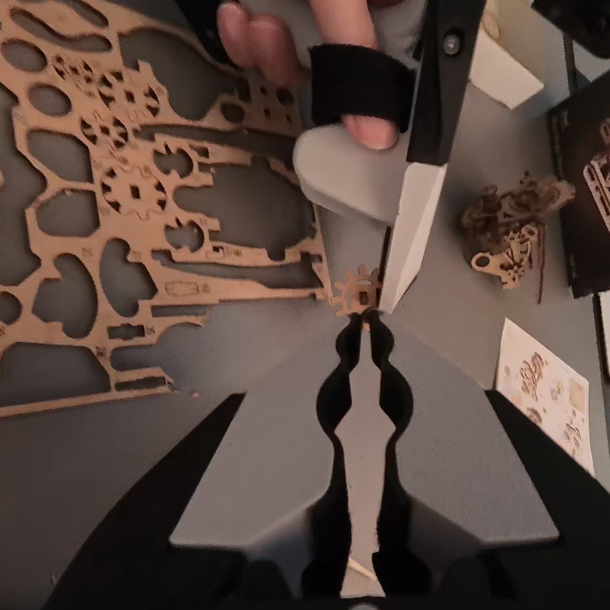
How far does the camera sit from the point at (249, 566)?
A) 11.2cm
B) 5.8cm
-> B) 5.8cm
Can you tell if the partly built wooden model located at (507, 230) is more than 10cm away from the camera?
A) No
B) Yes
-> B) Yes
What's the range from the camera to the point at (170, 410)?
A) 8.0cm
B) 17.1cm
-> B) 17.1cm
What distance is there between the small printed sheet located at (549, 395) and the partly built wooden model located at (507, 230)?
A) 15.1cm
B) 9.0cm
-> A) 15.1cm
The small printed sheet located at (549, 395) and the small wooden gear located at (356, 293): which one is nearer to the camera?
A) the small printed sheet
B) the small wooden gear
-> B) the small wooden gear
